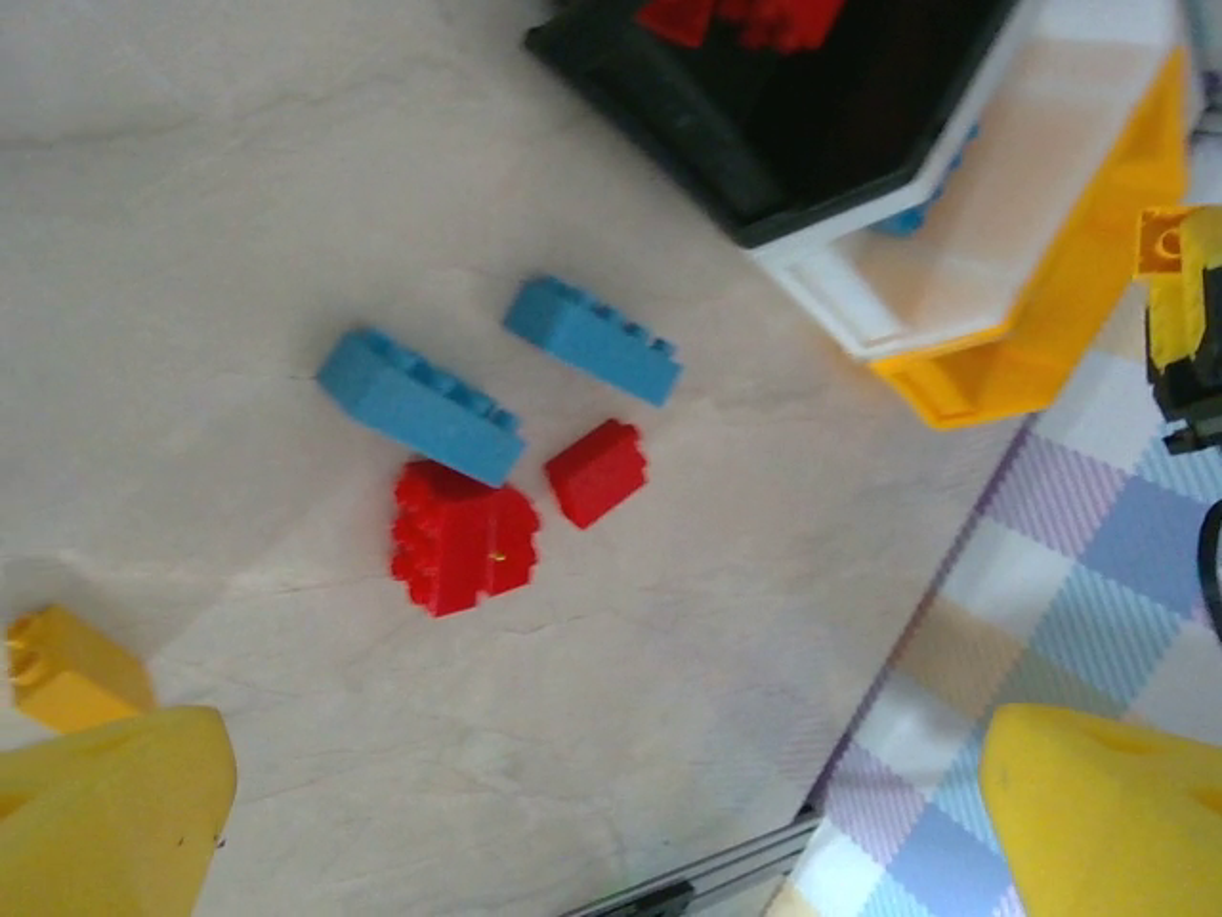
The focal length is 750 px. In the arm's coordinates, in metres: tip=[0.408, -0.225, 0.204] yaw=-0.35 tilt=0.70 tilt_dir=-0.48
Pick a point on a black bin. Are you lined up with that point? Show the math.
Black bin: pixel (659, 125)
Going straight down, the gripper lands at: (194, 341)
Offset right in the picture: about 0.136 m
Offset up in the picture: about 0.048 m
Picture right, in the arm's axes = (cos(yaw), sin(yaw)) = (cos(-0.35), sin(-0.35)) = (0.939, -0.343)
Picture up, in the arm's axes = (-sin(yaw), cos(yaw)) = (0.343, 0.939)
Move = offset right * picture right + offset up * picture up = 0.136 * (0.939, -0.343) + 0.048 * (0.343, 0.939) = (0.144, -0.002) m
New position = tip + move = (0.408, -0.225) + (0.144, -0.002) = (0.552, -0.227) m
Length of the move = sqrt(0.144^2 + (-0.002)^2) = 0.144 m
Lined up (within 0.02 m)? 0.144 >= 0.02, so no
